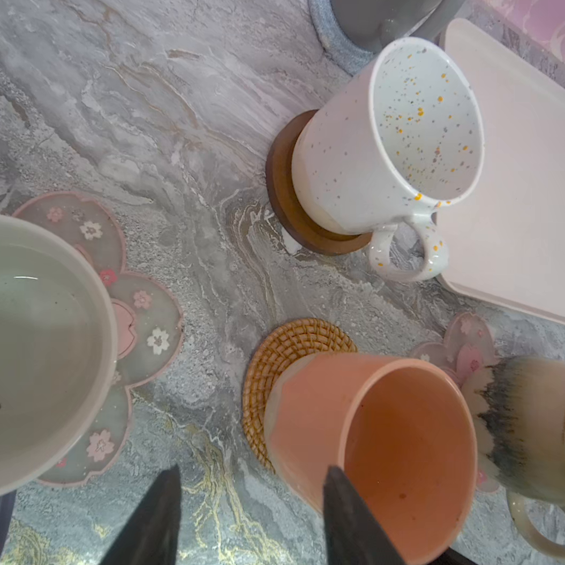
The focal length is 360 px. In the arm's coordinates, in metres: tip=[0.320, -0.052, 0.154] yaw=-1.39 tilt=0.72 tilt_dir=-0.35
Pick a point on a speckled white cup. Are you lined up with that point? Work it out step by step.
Speckled white cup: at (412, 111)
Going straight down, the gripper lands at: (154, 399)
Offset right in the image: about 0.153 m
Offset up in the image: about 0.176 m
Image right, in the arm's axes = (cos(yaw), sin(yaw)) = (cos(-1.39), sin(-1.39)) = (0.180, -0.984)
Image up, in the arm's axes = (-sin(yaw), cos(yaw)) = (0.984, 0.180)
Move = offset right * image right + offset up * image up = 0.153 * (0.180, -0.984) + 0.176 * (0.984, 0.180) = (0.201, -0.119) m
Goal = tip + move = (0.320, -0.052) + (0.201, -0.119) = (0.521, -0.171) m
Length of the move = sqrt(0.201^2 + (-0.119)^2) = 0.234 m
Lined up (within 0.02 m)? 0.234 >= 0.02, so no
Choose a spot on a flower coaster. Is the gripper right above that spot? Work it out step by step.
Flower coaster: at (147, 311)
Going straight down, the gripper lands at: (154, 399)
Offset right in the image: about -0.006 m
Offset up in the image: about 0.051 m
Image right, in the arm's axes = (cos(yaw), sin(yaw)) = (cos(-1.39), sin(-1.39)) = (0.180, -0.984)
Image up, in the arm's axes = (-sin(yaw), cos(yaw)) = (0.984, 0.180)
Move = offset right * image right + offset up * image up = -0.006 * (0.180, -0.984) + 0.051 * (0.984, 0.180) = (0.049, 0.015) m
Goal = tip + move = (0.320, -0.052) + (0.049, 0.015) = (0.369, -0.037) m
Length of the move = sqrt(0.049^2 + 0.015^2) = 0.051 m
Lined up (within 0.02 m)? 0.051 >= 0.02, so no
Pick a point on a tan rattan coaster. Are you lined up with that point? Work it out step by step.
Tan rattan coaster: at (304, 336)
Going straight down, the gripper lands at: (154, 399)
Offset right in the image: about 0.106 m
Offset up in the image: about 0.035 m
Image right, in the arm's axes = (cos(yaw), sin(yaw)) = (cos(-1.39), sin(-1.39)) = (0.180, -0.984)
Image up, in the arm's axes = (-sin(yaw), cos(yaw)) = (0.984, 0.180)
Move = offset right * image right + offset up * image up = 0.106 * (0.180, -0.984) + 0.035 * (0.984, 0.180) = (0.054, -0.098) m
Goal = tip + move = (0.320, -0.052) + (0.054, -0.098) = (0.374, -0.150) m
Length of the move = sqrt(0.054^2 + (-0.098)^2) = 0.112 m
Lined up (within 0.02 m)? 0.112 >= 0.02, so no
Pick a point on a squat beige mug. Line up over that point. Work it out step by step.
Squat beige mug: at (551, 430)
Going straight down, the gripper lands at: (154, 399)
Offset right in the image: about 0.247 m
Offset up in the image: about -0.024 m
Image right, in the arm's axes = (cos(yaw), sin(yaw)) = (cos(-1.39), sin(-1.39)) = (0.180, -0.984)
Image up, in the arm's axes = (-sin(yaw), cos(yaw)) = (0.984, 0.180)
Move = offset right * image right + offset up * image up = 0.247 * (0.180, -0.984) + (-0.024) * (0.984, 0.180) = (0.021, -0.247) m
Goal = tip + move = (0.320, -0.052) + (0.021, -0.247) = (0.341, -0.299) m
Length of the move = sqrt(0.021^2 + (-0.247)^2) = 0.248 m
Lined up to begin with (within 0.02 m)? 0.248 >= 0.02, so no
